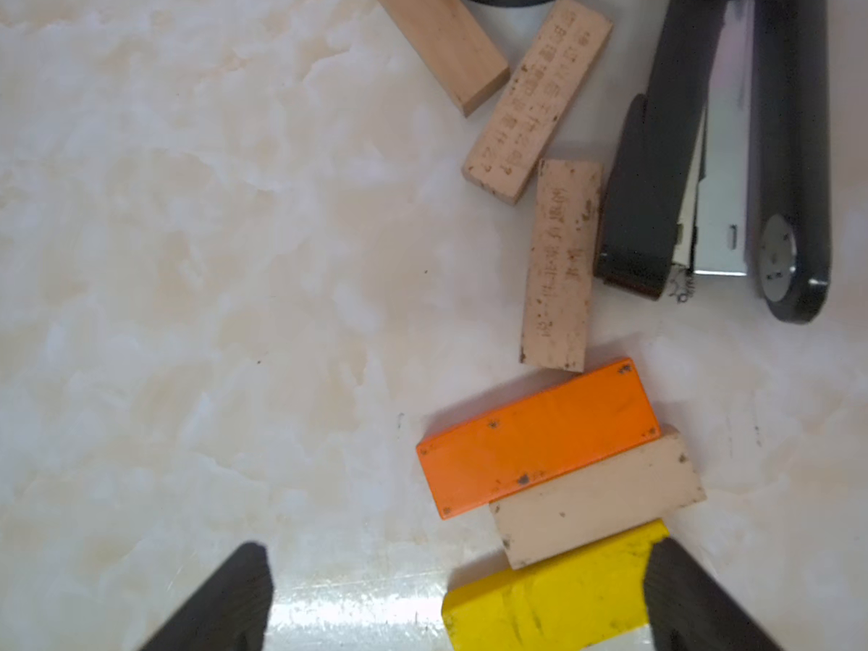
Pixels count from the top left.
Query: If the gripper swept sideways toward the black stapler, which of its sides, right or left, would the gripper reach first, as seen from the camera?
Result: Left.
Query: Starting above the black stapler, does the gripper need to move left in the image to reach the orange block at x=536, y=438?
Result: Yes.
Query: Scanning this photo from bottom to top, which of the orange block at x=536, y=438 or the yellow block at x=547, y=615 do you reach last?
Result: The orange block.
Query: If I widen the canvas only on the side opposite where the pale block at x=597, y=502 lies relative to the gripper, do I extend the left or right edge?
Result: Left.
Query: In the camera view, which side of the pale block at x=597, y=502, right or left, faces toward the gripper?
Result: Left.
Query: If you index the photo as a matrix with rows counted from the top, does the yellow block at x=547, y=615 sit in a later row than the black stapler?
Result: Yes.
